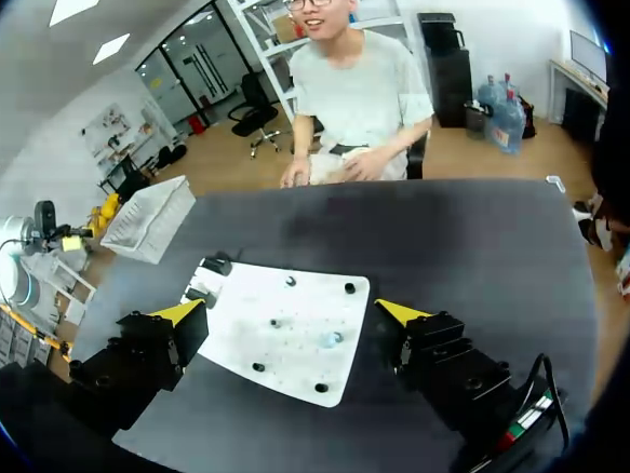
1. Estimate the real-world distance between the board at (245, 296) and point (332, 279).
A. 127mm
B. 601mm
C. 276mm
A
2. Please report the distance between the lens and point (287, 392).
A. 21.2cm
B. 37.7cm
A
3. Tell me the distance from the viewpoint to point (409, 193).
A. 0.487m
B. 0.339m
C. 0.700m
B
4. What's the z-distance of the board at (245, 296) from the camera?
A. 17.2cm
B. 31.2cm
B
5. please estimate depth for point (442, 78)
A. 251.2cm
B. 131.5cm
B
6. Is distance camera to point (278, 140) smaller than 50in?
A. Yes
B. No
B
